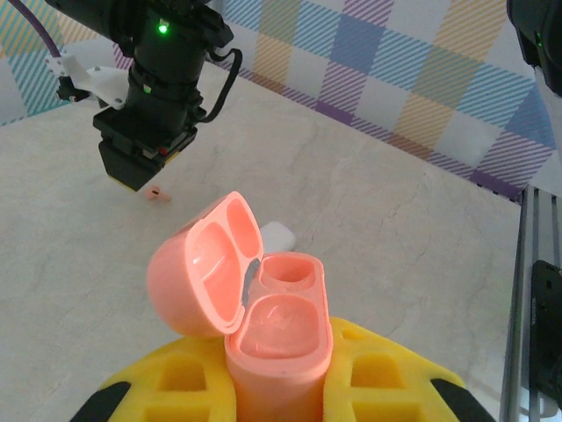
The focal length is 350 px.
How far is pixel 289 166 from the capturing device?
0.54m

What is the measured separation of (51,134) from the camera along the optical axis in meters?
0.50

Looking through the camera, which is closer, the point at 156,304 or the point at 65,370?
the point at 156,304

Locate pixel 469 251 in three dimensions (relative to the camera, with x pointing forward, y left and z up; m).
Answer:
(0.475, -0.268, -0.054)

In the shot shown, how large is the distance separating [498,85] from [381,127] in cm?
21.5

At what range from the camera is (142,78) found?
28.9 centimetres

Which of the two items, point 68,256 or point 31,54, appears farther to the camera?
point 31,54

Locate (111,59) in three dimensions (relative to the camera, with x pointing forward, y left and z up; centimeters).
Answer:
(62.3, 29.9, 27.8)

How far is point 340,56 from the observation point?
0.69 meters

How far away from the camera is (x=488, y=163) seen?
2.121ft

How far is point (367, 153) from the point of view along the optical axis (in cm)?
60.9

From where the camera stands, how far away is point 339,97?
0.73 m

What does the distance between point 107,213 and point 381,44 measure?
1.817ft

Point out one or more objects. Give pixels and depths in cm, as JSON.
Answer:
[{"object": "pink charging case", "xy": [272, 317], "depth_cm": 7.4}]

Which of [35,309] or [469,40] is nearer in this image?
[35,309]

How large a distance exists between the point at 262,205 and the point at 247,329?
15.78 inches

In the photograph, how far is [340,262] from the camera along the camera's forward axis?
1.378 feet

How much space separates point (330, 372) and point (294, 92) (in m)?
0.78
